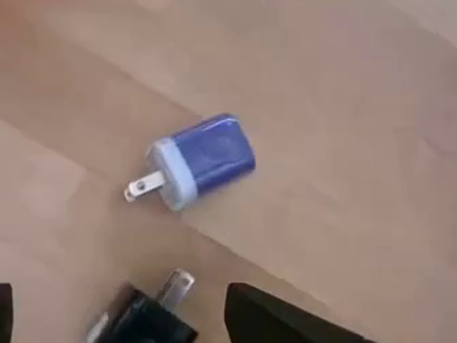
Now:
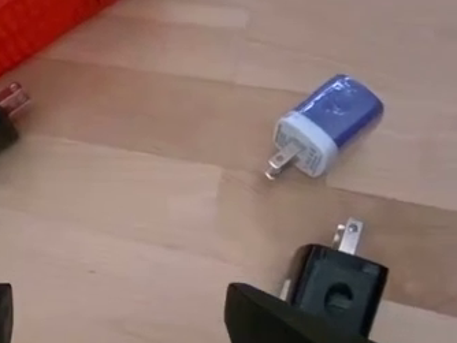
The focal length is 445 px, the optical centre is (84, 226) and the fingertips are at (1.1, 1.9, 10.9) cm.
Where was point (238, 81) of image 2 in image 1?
[133, 73]
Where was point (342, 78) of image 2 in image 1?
[227, 118]
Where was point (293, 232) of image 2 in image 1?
[132, 260]
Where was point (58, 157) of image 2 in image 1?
out of view
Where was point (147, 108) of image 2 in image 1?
[22, 67]
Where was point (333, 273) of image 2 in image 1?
[145, 327]
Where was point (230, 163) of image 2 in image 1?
[94, 166]
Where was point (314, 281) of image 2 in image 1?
[127, 330]
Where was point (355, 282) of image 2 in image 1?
[162, 341]
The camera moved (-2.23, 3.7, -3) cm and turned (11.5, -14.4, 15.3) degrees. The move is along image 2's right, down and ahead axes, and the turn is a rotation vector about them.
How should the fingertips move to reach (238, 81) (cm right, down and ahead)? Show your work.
In image 1: (133, 73)
Lens distortion: small
With the camera's turn undone = (133, 73) rotated by (-11.5, 14.4, -15.3) degrees = (214, 140)
Parallax in y = 140 − 81 = 59 px
Pixels from centre = 140 − 226 = -86 px
Depth = (focal length × move down − pixels from centre × move ahead) / parallax = (445 × 3.7 − (-86) × (-3)) / 59 = (1646.5 − 258) / 59 = 1388.5 / 59 = 23.5 cm
Right of the camera = (x − centre x) × depth / focal length = (238 − 84) × 23.5 / 445 = 8.1 cm
Down from the camera = (y − centre y) × depth / focal length = (81 − 226) × 23.5 / 445 = -7.7 cm
Offset = (right, down, depth) − fingertips = (8.1, -7.7, 23.5) − (1.1, 1.9, 10.9) = (7.0, -9.6, 12.6) cm
Between the fingers? no
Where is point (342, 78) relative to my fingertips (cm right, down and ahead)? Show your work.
In image 1: (227, 118)
Lens distortion: small
With the camera's turn undone = (227, 118) rotated by (-11.5, 14.4, -15.3) degrees = (329, 150)
Parallax in y = 150 − 78 = 72 px
Pixels from centre = 150 − 226 = -76 px
Depth = (focal length × move down − pixels from centre × move ahead) / parallax = (445 × 3.7 − (-76) × (-3)) / 72 = (1646.5 − 228) / 72 = 1418.5 / 72 = 19.7 cm
Right of the camera ≈ 11.6 cm
Down from the camera ≈ -6.6 cm
Offset = (right, down, depth) − fingertips = (11.6, -6.6, 19.7) − (1.1, 1.9, 10.9) = (10.5, -8.5, 8.8) cm
Between the fingers? no
